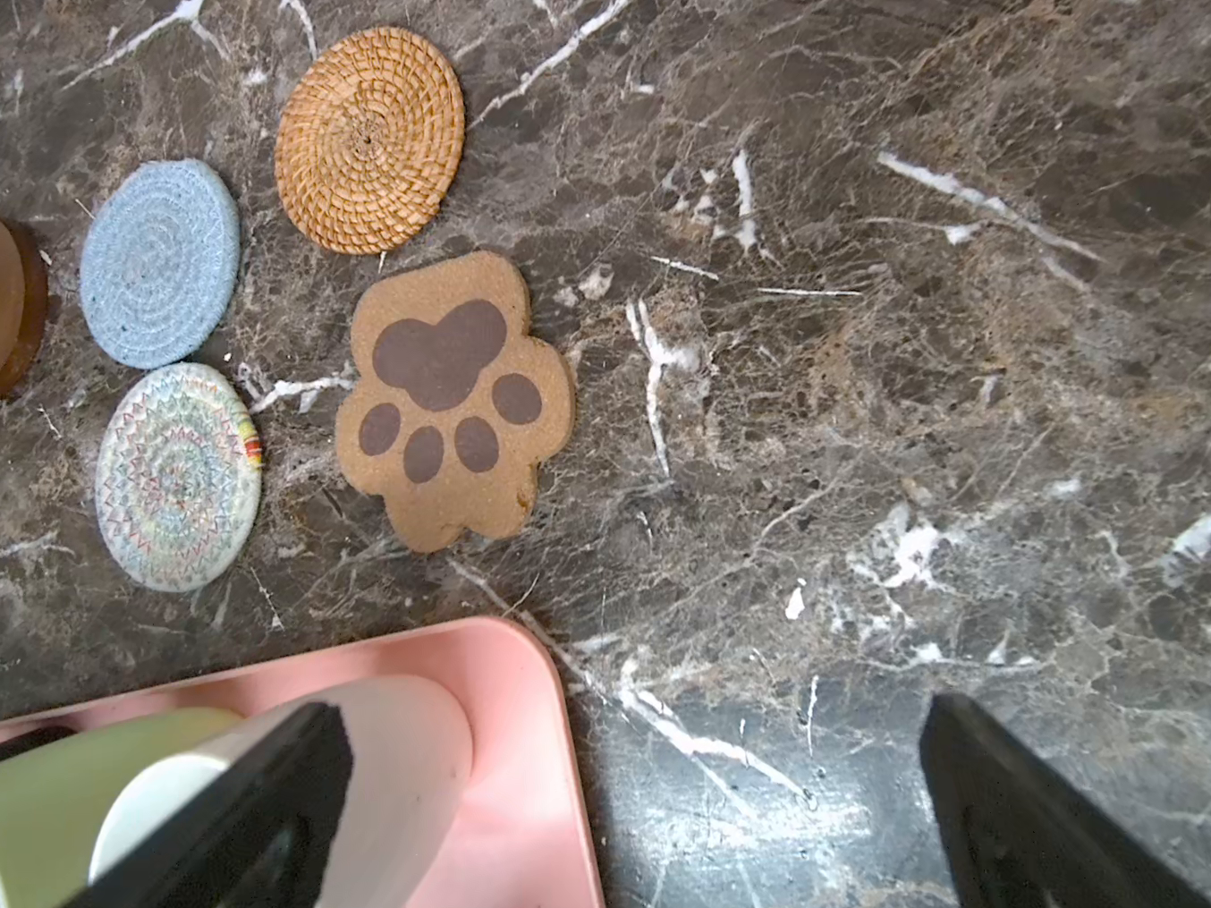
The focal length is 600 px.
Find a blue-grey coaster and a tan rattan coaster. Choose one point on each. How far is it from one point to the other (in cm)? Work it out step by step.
Blue-grey coaster: pixel (163, 234), depth ≈ 32.1 cm
Tan rattan coaster: pixel (371, 123), depth ≈ 29.5 cm
Gap across the image ≈ 13.1 cm
Depth gap = 32.1 − 29.5 = 2.6 cm
Total distance = √(gap across the image² + depth gap²) = √(13.1² + 2.6²) = 13.4 cm
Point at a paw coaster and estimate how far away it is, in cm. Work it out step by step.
Position in the image: (461, 406)
Opposite edges: (413, 272), (488, 536)
Size in pixels = √((488 − 413)² + (536 − 272)²) = 274 px
Physical size ≈ 11.8 cm
Distance from the camera = focal length × physical size / size in pixels = 600 × 11.8 / 274 = 25.8 cm
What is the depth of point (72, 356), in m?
0.34
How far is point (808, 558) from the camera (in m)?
0.23
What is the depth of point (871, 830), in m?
0.22
